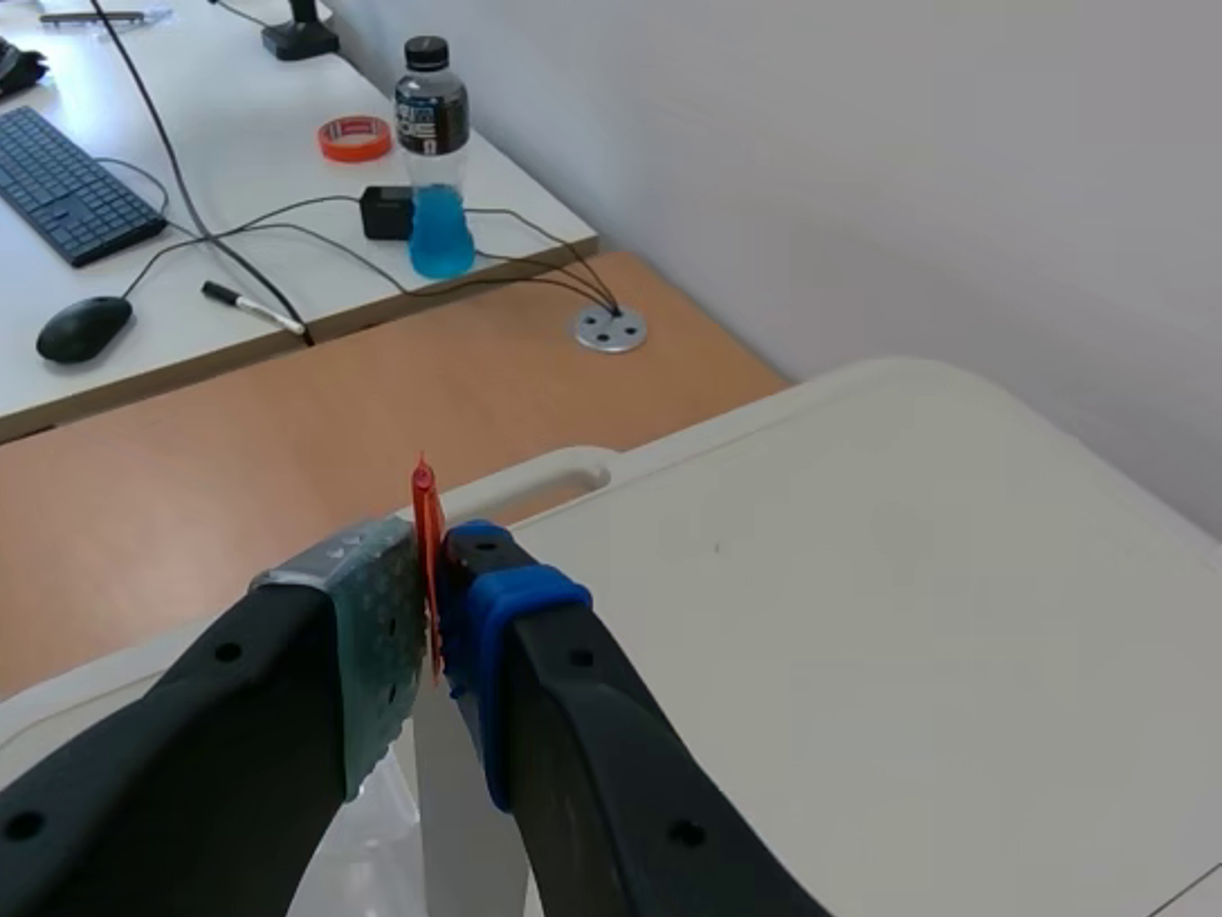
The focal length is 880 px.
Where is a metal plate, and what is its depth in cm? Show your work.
Location: (605, 331)
Edge pixels: (576, 329), (645, 329)
Apparent span = 645 - 576 = 69 px
Real span ≈ 6.8 cm
Distance = focal length · real span / apparent span = 880 · 6.8 / 69 = 86.7 cm
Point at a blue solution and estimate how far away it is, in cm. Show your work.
Location: (441, 248)
Edge pixels: (430, 188), (448, 278)
Apparent span = √((448 - 430)² + (278 - 188)²) = 92 px
Real span ≈ 8.9 cm
Distance = focal length · real span / apparent span = 880 · 8.9 / 92 = 85.1 cm
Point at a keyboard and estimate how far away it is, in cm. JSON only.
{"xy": [77, 203], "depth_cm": 98.6}
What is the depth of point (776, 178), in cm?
72.8
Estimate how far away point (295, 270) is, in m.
0.91
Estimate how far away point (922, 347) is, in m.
0.67
